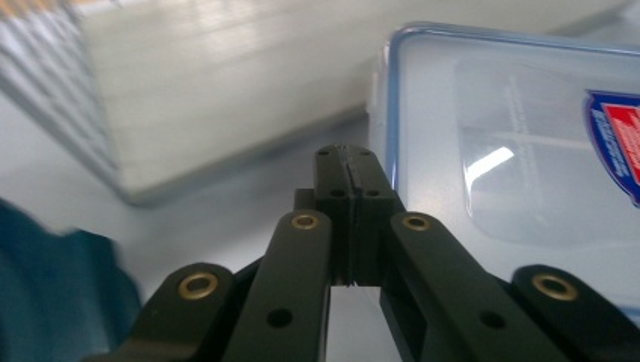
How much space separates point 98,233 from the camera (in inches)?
6.31

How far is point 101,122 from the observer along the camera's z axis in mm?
180

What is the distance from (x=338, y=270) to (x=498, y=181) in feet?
0.410

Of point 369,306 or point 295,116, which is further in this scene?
point 295,116

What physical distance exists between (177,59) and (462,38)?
0.179 metres

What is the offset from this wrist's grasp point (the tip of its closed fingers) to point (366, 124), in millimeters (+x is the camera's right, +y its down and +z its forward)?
(19, -42, 92)

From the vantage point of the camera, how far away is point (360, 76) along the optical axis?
20.6cm

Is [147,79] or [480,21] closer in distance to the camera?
[147,79]

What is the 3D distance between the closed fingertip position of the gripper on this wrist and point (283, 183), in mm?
75

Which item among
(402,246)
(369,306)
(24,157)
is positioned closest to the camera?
(402,246)

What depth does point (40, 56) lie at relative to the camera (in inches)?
8.38

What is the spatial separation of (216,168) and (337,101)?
0.080 metres

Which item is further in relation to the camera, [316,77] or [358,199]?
[316,77]

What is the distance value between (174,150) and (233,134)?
0.032 metres

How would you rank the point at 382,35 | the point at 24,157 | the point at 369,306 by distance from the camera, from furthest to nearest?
the point at 382,35, the point at 24,157, the point at 369,306

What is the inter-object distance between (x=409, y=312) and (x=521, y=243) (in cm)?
12.3

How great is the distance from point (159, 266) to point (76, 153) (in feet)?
0.275

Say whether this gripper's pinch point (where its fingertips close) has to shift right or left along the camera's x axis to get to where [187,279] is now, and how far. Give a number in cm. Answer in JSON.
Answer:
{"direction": "left", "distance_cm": 3.5}

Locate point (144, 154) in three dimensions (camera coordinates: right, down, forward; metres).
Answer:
(-0.091, -0.013, 0.170)

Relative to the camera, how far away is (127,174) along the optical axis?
0.164 meters

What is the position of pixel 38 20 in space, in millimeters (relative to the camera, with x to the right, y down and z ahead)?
(-196, -112, 228)

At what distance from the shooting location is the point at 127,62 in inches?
8.00

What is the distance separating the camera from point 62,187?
0.171 m

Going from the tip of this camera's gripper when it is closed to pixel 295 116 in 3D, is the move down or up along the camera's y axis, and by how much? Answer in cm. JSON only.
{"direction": "up", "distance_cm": 4.3}

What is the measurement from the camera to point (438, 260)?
0.063 meters

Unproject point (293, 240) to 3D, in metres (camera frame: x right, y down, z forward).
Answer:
(-0.005, 0.013, 0.071)

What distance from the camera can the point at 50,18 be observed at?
0.229 metres
